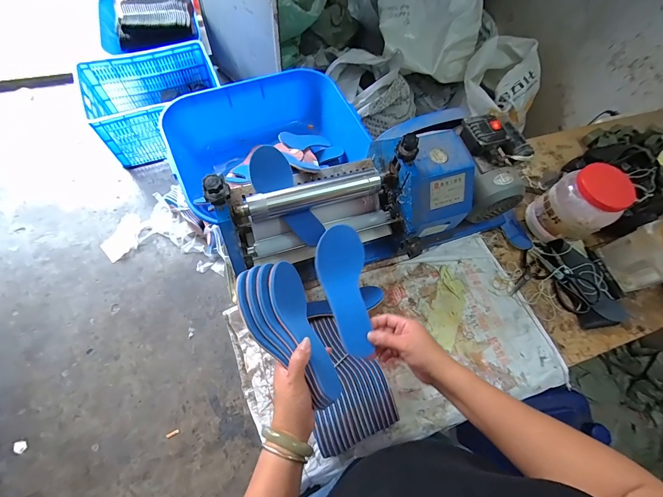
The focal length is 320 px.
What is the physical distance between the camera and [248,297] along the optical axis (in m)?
0.453

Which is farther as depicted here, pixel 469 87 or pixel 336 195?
pixel 469 87

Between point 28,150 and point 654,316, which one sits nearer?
point 654,316

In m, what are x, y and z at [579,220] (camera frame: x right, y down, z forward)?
(0.555, -0.062, 0.708)

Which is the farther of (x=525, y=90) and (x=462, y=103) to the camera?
(x=462, y=103)

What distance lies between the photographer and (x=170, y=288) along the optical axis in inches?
54.28

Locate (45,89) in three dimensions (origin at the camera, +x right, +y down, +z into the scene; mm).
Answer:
(-1585, -884, 1752)

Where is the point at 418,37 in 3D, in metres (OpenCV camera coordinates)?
(0.375, -0.902, 1.353)

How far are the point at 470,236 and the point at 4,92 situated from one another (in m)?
2.475

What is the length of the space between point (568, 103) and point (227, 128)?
140.2cm

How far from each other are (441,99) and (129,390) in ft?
6.329

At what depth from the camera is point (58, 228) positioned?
147.8 centimetres

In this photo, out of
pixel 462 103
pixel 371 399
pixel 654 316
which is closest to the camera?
pixel 371 399

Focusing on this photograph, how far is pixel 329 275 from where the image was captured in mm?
534

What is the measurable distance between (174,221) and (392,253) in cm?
119.5

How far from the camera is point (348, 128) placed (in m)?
1.089

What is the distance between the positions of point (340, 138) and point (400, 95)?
0.533 m

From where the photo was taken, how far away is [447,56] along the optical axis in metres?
1.440

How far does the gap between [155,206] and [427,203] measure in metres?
1.396

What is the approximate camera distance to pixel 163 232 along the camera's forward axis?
1493 mm

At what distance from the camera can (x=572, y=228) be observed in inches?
29.07

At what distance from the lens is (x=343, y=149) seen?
1.112 m

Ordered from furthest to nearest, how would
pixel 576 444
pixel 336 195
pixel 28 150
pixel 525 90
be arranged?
pixel 28 150 > pixel 525 90 > pixel 336 195 > pixel 576 444
